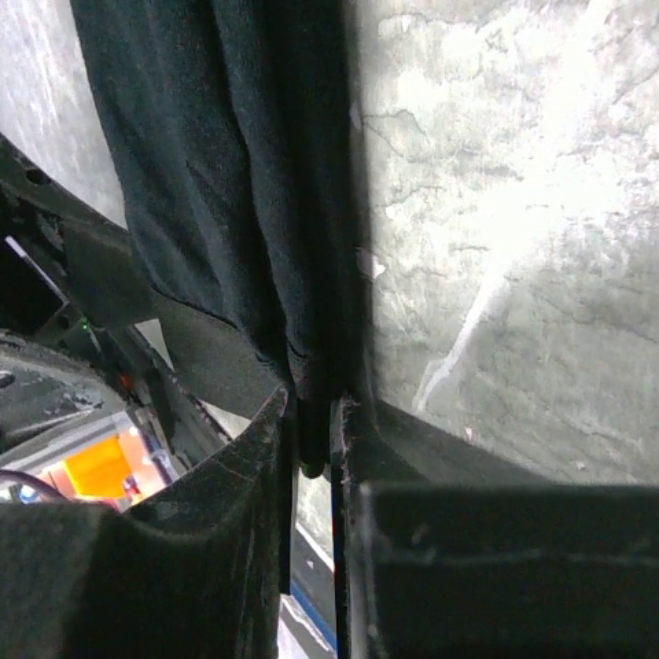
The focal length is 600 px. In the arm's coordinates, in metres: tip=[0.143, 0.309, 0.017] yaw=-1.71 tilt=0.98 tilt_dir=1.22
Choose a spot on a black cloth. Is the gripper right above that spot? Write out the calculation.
Black cloth: pixel (207, 180)
Spot straight below the gripper: (343, 391)
Offset right in the picture ≈ -0.023 m
Offset up in the picture ≈ 0.054 m
Picture right, in the arm's axes = (cos(yaw), sin(yaw)) = (cos(-1.71), sin(-1.71)) = (-0.139, -0.990)
Picture up, in the arm's axes = (-sin(yaw), cos(yaw)) = (0.990, -0.139)
Move = offset right × picture right + offset up × picture up = -0.023 × (-0.139, -0.990) + 0.054 × (0.990, -0.139) = (0.057, 0.015) m
Goal = tip + move = (0.143, 0.309) + (0.057, 0.015) = (0.200, 0.324) m
Distance to move = √(0.057² + 0.015²) = 0.059 m
Lined up (within 0.02 m)? 0.059 ≥ 0.02, so no
